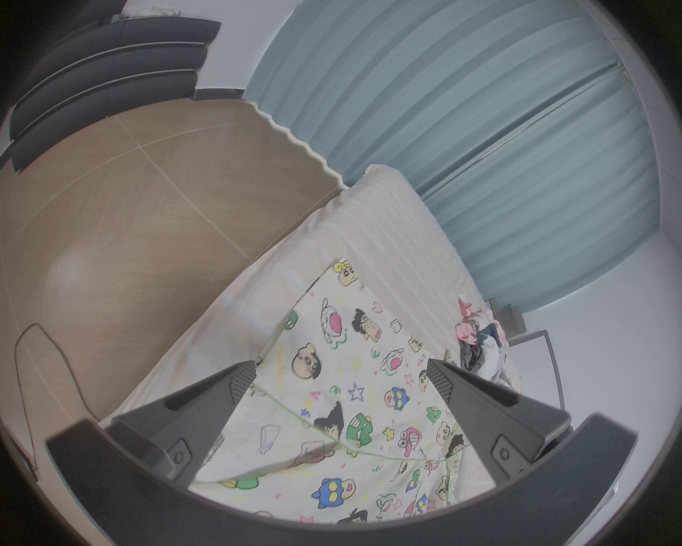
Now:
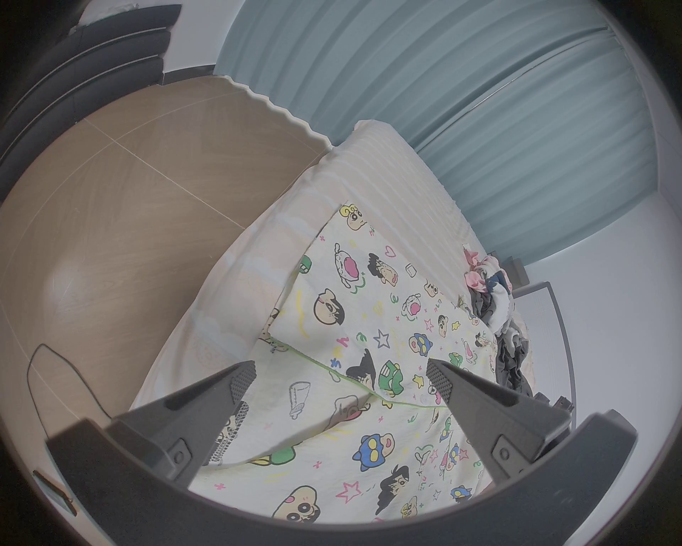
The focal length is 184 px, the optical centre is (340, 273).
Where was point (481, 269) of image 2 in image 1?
[474, 320]
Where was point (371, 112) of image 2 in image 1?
[384, 156]
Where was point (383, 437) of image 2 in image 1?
[344, 482]
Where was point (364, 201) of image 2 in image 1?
[359, 255]
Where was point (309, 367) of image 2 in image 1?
[281, 413]
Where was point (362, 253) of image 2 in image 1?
[349, 309]
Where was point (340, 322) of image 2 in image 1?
[315, 376]
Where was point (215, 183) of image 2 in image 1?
[227, 209]
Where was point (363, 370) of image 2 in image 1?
[331, 421]
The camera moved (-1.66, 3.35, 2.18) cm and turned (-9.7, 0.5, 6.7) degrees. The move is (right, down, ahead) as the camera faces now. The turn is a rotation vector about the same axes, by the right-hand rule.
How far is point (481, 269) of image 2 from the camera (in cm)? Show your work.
Same point in image 1: (474, 320)
Lens distortion: too large to triangulate
Depth by eye ~ 58.8 cm
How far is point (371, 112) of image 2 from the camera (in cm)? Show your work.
Same point in image 1: (384, 156)
Lens distortion: too large to triangulate
Depth by eye ~ 95.8 cm
